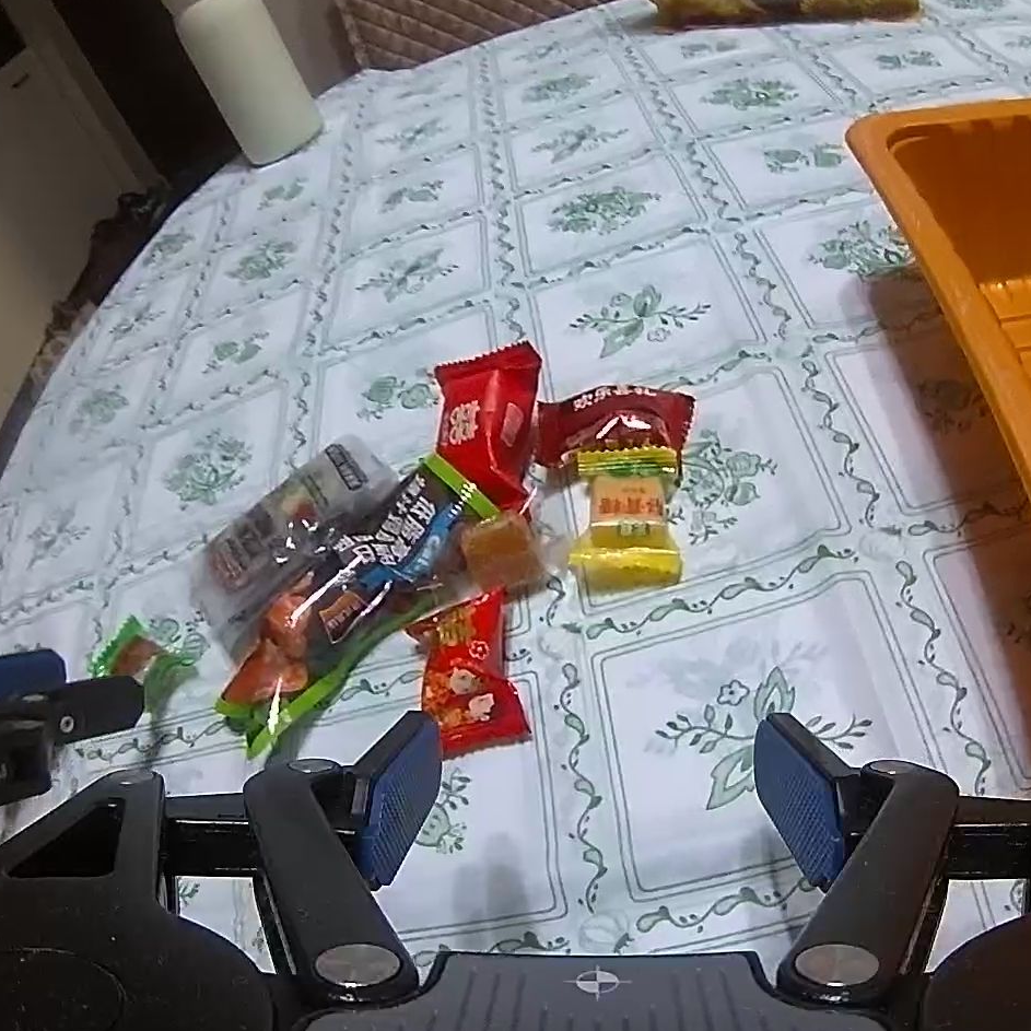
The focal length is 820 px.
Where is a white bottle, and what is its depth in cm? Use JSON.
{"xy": [230, 35], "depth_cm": 46.6}
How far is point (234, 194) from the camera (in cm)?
53.2
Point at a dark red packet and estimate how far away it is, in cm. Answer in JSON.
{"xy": [485, 396], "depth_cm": 26.8}
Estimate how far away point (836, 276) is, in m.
0.301
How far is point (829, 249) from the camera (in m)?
0.310
